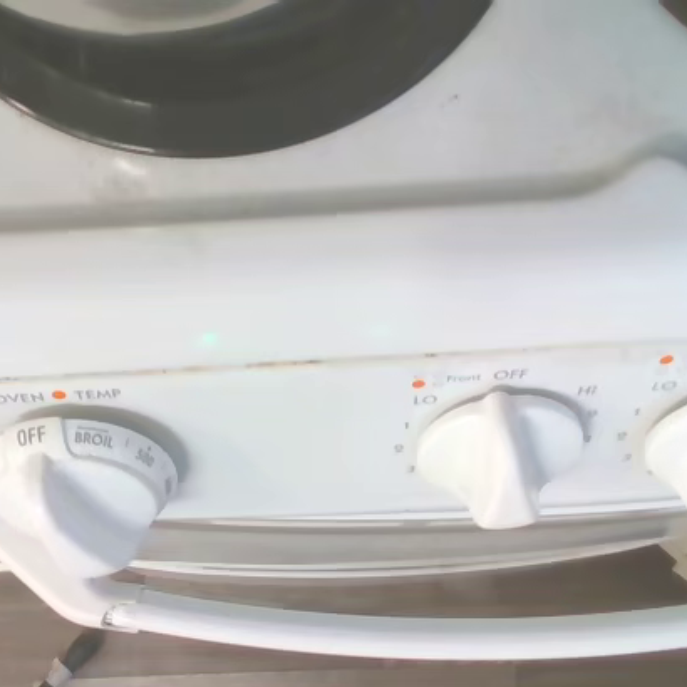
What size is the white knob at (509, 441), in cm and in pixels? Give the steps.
Physical size ≈ 4.2 cm
Endpoints: (461, 498), (546, 399)
Size in pixels = √((546 − 461)² + (498 − 399)²) = 130 px
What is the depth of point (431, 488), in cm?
34.4
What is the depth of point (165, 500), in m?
0.314
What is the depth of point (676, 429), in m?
0.305
